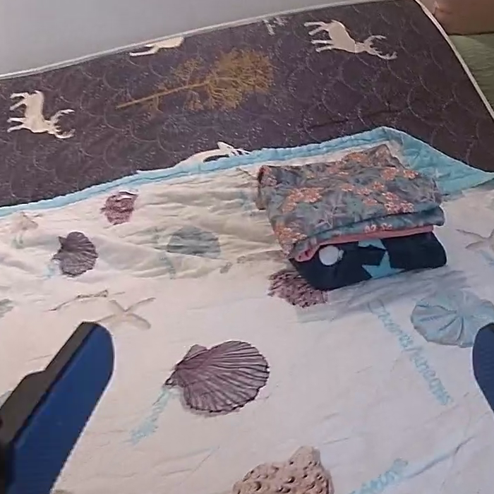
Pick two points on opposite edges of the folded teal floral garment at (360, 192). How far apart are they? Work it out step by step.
True span ≈ 22.5 cm
Edge pixels: (268, 217), (426, 175)
Span in the image = sqrt((426 - 268)^2 + (217 - 175)^2) = 163 px
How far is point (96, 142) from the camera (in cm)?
109.4
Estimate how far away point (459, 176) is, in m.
1.011
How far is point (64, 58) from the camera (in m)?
1.251
